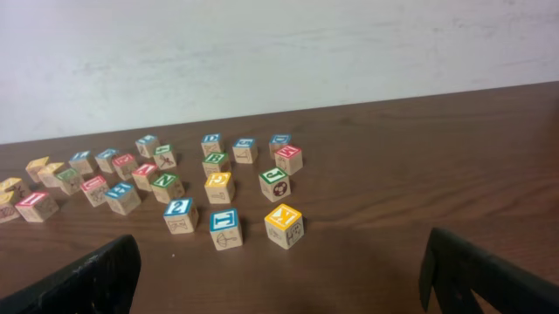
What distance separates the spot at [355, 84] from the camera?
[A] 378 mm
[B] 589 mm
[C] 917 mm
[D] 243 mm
[B] 589 mm
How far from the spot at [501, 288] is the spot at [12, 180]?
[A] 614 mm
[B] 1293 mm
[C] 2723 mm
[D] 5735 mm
[A] 614 mm
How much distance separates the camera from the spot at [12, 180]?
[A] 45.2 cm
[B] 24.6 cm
[A] 45.2 cm
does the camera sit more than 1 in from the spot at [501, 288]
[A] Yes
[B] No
[A] Yes
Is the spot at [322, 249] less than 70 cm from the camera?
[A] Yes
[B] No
[A] Yes
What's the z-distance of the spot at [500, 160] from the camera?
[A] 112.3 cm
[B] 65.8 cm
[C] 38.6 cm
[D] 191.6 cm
[C] 38.6 cm
